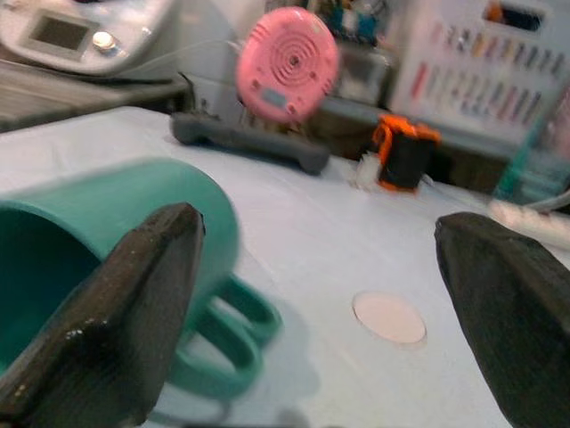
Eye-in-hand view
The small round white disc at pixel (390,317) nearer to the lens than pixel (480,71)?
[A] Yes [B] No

A

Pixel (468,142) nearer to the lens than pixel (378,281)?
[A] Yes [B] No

B

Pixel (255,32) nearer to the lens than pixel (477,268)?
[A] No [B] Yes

A

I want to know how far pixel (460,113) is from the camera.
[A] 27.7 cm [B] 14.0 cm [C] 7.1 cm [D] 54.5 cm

D

